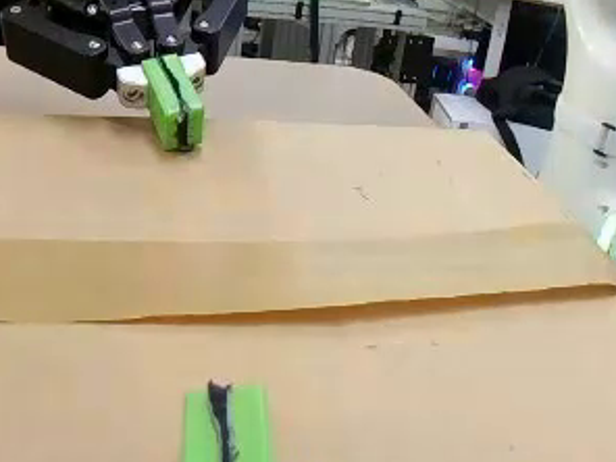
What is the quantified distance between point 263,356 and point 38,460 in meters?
0.064

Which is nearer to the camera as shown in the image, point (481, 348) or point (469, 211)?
point (481, 348)

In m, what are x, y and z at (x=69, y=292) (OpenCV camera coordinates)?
(-0.069, 0.018, 0.211)

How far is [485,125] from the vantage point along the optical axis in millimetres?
2081

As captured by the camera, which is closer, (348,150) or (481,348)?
(481,348)

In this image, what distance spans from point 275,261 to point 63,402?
98mm

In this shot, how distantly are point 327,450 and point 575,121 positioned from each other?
2.077 feet

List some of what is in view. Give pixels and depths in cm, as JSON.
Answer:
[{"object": "box", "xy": [406, 400], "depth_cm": 18.3}]

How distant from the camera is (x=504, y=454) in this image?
171 mm

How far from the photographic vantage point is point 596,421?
0.186 meters

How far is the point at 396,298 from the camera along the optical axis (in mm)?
234

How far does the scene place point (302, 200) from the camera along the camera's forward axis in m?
0.285

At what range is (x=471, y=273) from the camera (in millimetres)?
254

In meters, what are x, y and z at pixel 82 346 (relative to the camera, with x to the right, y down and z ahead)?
(-0.055, 0.029, 0.179)

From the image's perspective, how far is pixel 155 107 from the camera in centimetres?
30.7

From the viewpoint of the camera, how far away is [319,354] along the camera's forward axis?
0.633ft

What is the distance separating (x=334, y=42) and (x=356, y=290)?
6.625 feet

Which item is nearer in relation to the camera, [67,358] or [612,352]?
[67,358]
